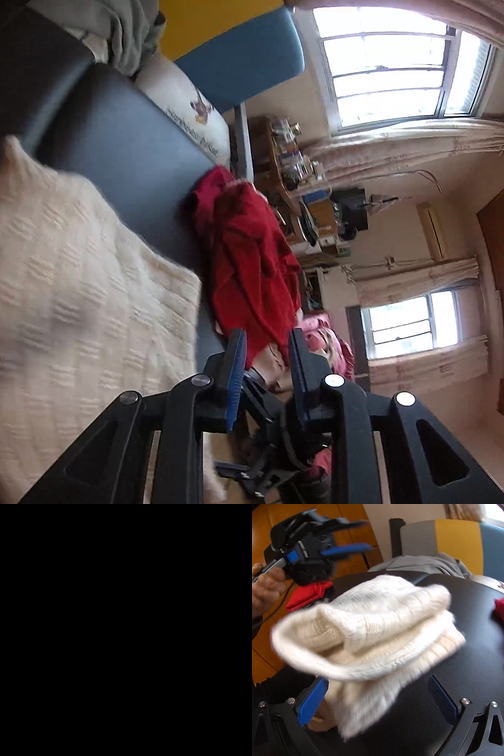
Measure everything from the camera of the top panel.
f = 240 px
> What depth does the camera see the red garment at 253,255 at? Report lengths in m. Tell me briefly.
Looks like 0.46 metres.
> Please give distance of point 246,266 from point 427,245. Report lengths in m. Answer in a sentence.
I'd say 3.19 metres.
> how far is it the red garment at 253,255 to point 266,287
Report lengths in m. Answer in a sentence.
They're about 0.08 metres apart.
> how far away is point 422,192 from point 438,243
Report lengths in m. Tell me briefly.
Around 0.73 metres.
> Which one is farther, camera-wise: point 246,266 or point 438,243? Tell me briefly.
Point 438,243, by depth.
> Estimate the distance from the camera to point 427,245. Report lengths in m. Tell me briefly.
Somewhere near 2.60 metres.
> Roughly how far is point 342,95 from point 363,278 in the actual scene? Report lengths in m. Answer in a sentence.
My estimate is 2.34 metres.
